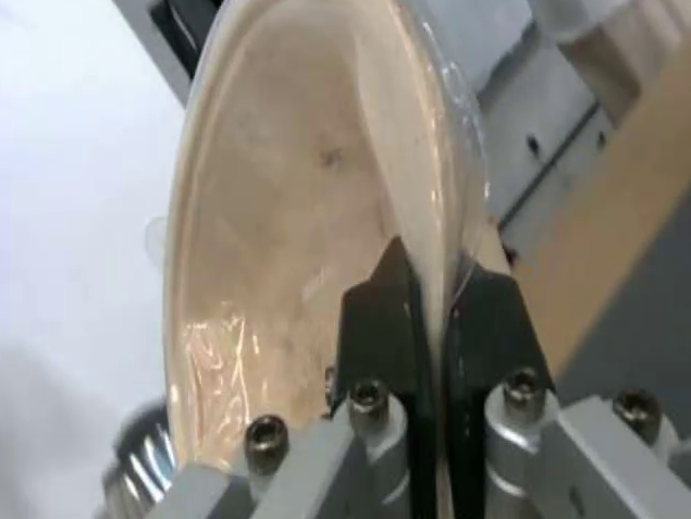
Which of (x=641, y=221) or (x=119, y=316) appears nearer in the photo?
(x=641, y=221)

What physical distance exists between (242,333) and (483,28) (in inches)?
106.44

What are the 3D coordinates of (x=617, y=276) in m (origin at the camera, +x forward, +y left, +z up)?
(0.514, -0.272, -0.013)

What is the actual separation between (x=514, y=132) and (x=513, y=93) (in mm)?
164

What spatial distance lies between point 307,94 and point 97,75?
0.610m

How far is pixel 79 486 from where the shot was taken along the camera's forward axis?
0.716 m

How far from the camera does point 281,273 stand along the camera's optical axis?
0.221m

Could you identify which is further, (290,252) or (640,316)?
(640,316)

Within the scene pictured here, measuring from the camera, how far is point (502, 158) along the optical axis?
286.5cm

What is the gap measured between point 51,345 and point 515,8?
2.566 metres

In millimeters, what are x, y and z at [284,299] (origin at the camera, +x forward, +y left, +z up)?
(221, 25, -12)

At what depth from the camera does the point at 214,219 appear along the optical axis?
8.76 inches

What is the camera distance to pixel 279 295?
0.222 m

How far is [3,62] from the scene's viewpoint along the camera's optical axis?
682 millimetres

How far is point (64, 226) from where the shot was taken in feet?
2.296

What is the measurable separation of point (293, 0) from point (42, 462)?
70.6cm

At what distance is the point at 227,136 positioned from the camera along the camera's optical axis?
0.682ft

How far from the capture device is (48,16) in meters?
0.686

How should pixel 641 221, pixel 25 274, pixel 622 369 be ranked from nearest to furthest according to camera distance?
pixel 622 369, pixel 641 221, pixel 25 274

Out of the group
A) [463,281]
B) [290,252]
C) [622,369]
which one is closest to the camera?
[463,281]

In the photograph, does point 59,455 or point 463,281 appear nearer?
point 463,281

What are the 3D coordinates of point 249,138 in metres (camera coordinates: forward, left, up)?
(0.206, 0.037, 0.035)

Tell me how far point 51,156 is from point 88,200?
0.202ft
